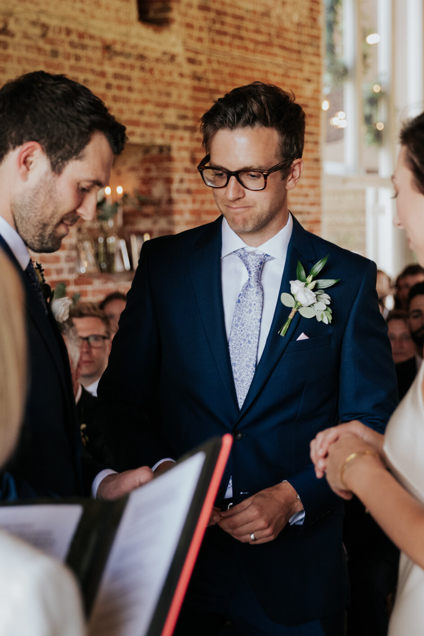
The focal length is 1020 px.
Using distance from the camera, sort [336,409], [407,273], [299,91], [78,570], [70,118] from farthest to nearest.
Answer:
[299,91]
[407,273]
[336,409]
[70,118]
[78,570]

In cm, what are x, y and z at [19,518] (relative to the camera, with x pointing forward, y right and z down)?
(159, -29, 31)

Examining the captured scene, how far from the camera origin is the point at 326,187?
11.1 meters

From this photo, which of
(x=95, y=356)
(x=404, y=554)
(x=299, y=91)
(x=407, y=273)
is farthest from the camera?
(x=299, y=91)

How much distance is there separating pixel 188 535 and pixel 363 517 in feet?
10.2

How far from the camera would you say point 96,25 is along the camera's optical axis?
266 inches

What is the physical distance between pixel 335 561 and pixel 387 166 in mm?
9616

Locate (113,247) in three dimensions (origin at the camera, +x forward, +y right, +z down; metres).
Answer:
(7.09, -0.68, -0.49)

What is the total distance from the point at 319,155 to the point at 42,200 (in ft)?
23.2

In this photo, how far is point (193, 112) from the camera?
7.68 m

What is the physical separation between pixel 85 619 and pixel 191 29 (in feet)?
21.9

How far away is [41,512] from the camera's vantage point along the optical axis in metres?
1.58

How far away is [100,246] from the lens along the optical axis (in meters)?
7.07

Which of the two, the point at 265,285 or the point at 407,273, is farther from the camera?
the point at 407,273

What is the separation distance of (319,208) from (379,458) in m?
7.39

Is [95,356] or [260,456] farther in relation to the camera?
[95,356]

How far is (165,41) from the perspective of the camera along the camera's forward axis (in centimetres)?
737

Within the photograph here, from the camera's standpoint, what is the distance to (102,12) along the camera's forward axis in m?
6.81

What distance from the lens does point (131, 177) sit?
300 inches

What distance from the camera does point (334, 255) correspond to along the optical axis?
276cm

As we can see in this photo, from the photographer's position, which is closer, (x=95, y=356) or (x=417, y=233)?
(x=417, y=233)

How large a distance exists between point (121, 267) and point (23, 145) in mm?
4958

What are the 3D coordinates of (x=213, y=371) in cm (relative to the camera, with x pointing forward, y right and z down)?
(268, 0, 14)
